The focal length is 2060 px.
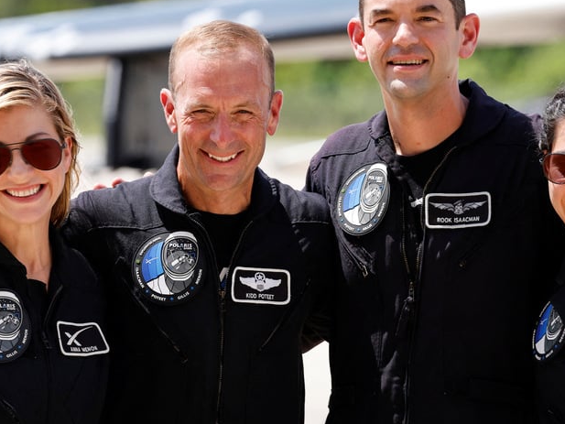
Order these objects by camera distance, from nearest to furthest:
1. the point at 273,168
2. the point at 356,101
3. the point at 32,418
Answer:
1. the point at 32,418
2. the point at 273,168
3. the point at 356,101

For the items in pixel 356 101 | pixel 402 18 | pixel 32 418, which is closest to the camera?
pixel 32 418

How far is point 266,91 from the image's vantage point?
6776 mm

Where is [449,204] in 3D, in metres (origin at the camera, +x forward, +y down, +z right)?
(6.82, -0.02, 0.55)

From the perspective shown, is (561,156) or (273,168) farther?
(273,168)

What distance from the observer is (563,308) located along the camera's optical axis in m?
6.29

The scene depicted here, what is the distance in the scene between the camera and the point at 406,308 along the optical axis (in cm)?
677

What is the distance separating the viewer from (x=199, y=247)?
6647mm

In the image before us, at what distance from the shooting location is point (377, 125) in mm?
7372

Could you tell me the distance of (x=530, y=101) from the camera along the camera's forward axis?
43.7 meters

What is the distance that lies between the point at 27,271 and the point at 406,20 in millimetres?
1568

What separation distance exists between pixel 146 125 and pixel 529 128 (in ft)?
56.3

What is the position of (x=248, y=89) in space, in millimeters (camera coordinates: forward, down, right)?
(6644, -396, -109)

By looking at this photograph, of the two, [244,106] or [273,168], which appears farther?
[273,168]

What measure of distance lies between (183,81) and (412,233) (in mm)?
932

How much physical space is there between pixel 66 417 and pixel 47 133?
0.92 metres

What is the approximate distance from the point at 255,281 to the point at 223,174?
36cm

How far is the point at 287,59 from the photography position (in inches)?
1024

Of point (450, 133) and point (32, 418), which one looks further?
point (450, 133)

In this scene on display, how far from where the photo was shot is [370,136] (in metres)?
7.44

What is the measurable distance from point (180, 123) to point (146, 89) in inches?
724

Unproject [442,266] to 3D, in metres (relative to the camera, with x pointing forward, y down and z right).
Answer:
(6.77, 0.18, 0.53)

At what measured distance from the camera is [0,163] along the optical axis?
6146mm
